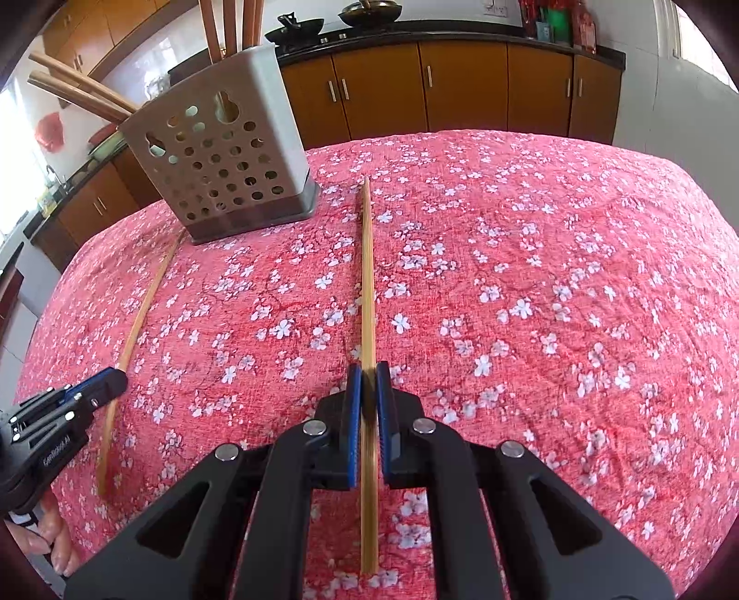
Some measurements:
Query: I'm trying to tell which is farther from the camera, the spot at pixel x=444, y=124 or the spot at pixel x=507, y=190.
Result: The spot at pixel x=444, y=124 is farther.
Query: Determine whether the spot at pixel x=329, y=73 is located at a distance greater than 2300 millimeters from the camera. (Y/N)
Result: N
Query: If I drew a straight line from the spot at pixel x=512, y=373 to the spot at pixel x=265, y=96, how long would it be?
Result: They're about 211 millimeters apart.
